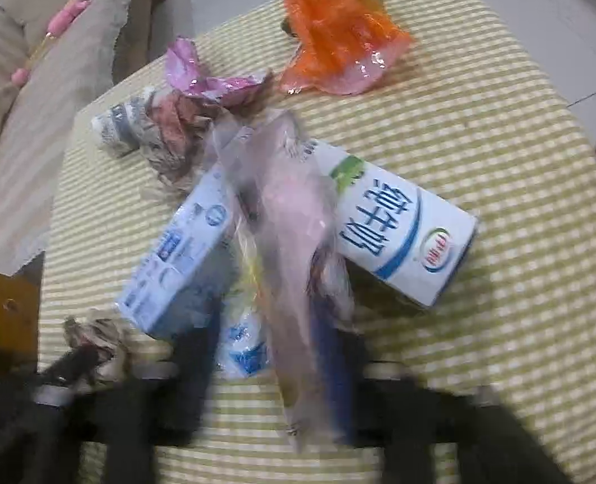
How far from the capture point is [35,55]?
0.930 meters

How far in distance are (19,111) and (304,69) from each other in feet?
3.681

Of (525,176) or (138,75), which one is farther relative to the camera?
(138,75)

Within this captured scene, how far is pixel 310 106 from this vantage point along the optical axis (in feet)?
0.838

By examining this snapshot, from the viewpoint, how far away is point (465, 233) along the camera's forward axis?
0.506 ft

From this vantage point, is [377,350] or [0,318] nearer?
[377,350]

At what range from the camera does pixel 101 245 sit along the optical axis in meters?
0.301

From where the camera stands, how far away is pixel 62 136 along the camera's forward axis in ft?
1.802

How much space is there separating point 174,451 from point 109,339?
9.6 cm

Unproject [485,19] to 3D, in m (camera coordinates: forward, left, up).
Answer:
(0.220, -0.169, 0.187)

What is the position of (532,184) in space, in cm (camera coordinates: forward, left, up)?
(17.8, -14.8, 3.3)

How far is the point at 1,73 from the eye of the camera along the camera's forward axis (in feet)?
2.749

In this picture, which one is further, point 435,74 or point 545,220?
point 435,74

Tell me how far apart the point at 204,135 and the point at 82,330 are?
17.4 centimetres

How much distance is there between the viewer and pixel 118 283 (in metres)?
0.276

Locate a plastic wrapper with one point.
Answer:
[294,248]

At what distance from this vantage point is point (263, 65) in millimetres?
291

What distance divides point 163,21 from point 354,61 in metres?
1.616
